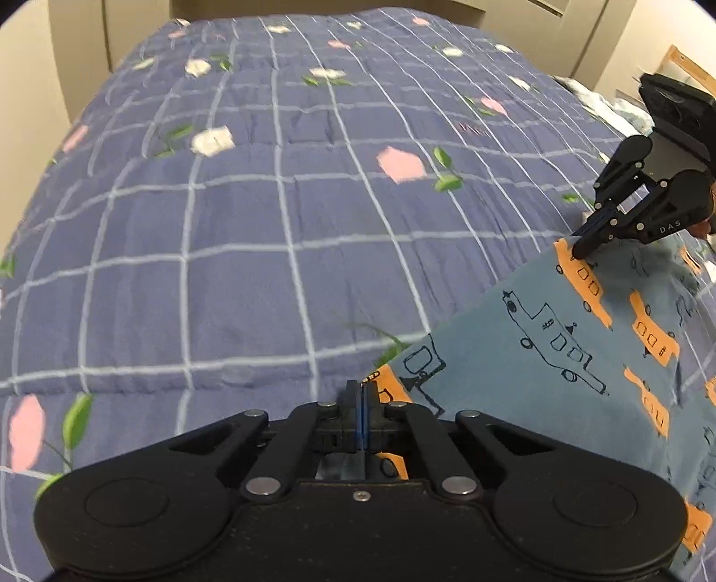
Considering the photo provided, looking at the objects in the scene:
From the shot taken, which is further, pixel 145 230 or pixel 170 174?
pixel 170 174

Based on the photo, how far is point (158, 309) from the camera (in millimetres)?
165

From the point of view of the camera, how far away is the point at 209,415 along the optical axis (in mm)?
144

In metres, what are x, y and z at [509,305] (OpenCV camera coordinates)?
(0.098, -0.001, 0.209)

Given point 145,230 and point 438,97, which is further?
point 438,97

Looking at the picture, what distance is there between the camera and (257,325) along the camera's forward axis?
0.173m

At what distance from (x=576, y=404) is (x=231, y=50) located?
0.641m

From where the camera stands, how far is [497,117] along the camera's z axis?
0.395 meters

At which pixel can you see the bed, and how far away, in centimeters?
(251, 251), 19.6 centimeters

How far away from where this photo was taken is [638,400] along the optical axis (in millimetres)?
181

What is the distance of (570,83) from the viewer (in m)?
0.805

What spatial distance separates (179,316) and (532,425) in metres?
0.208

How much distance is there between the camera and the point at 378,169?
0.261 metres

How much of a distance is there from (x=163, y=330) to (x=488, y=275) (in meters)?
0.209

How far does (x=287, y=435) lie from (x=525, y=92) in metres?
0.674

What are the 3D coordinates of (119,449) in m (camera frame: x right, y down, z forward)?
(-0.119, 0.069, 0.121)

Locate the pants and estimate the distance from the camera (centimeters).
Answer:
[551, 354], 19.8 centimeters

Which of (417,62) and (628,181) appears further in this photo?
(417,62)

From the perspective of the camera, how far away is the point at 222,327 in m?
0.168
